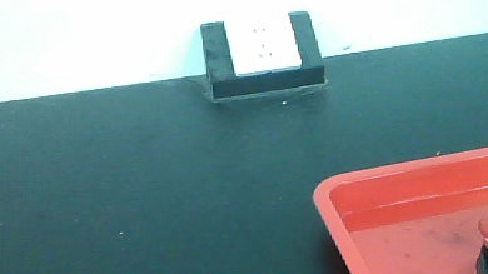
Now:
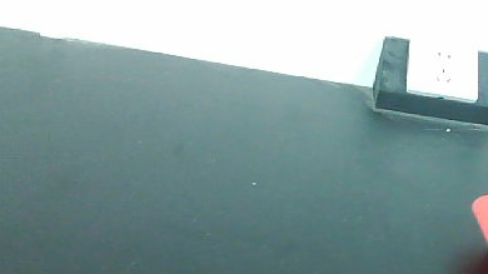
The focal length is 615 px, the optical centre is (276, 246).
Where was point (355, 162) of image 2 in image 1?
[208, 171]
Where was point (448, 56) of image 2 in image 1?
[263, 30]
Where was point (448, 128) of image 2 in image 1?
[284, 100]
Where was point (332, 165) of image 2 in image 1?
[188, 184]
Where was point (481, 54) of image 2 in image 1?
[291, 16]
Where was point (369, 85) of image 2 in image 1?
[203, 73]
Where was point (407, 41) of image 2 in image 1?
[222, 24]
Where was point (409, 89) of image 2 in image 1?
[239, 73]
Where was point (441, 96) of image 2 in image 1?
[268, 71]
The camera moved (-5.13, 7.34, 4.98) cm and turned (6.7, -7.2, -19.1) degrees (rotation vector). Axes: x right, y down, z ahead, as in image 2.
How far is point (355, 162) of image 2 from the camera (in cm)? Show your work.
Same point in image 1: (208, 171)
Lens distortion: small
Corrected for the turn = (208, 171) rotated by (-6.7, 7.2, 19.1) degrees = (301, 237)
Parallax in y = 237 - 162 = 75 px
Pixels from centre = 237 - 246 = -9 px
Depth = (focal length * move down - pixels from centre * move ahead) / parallax = (615 * 7.34 - (-9) * 4.98) / 75 = (4514.1 - (-44.82)) / 75 = 4558.92 / 75 = 60.8 cm
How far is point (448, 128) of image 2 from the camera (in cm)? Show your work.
Same point in image 1: (284, 100)
Lens distortion: small
Corrected for the turn = (284, 100) rotated by (-6.7, 7.2, 19.1) degrees = (395, 195)
Parallax in y = 195 - 128 = 67 px
Pixels from centre = 195 - 246 = -51 px
Depth = (focal length * move down - pixels from centre * move ahead) / parallax = (615 * 7.34 - (-51) * 4.98) / 67 = (4514.1 - (-253.98)) / 67 = 4768.08 / 67 = 71.2 cm
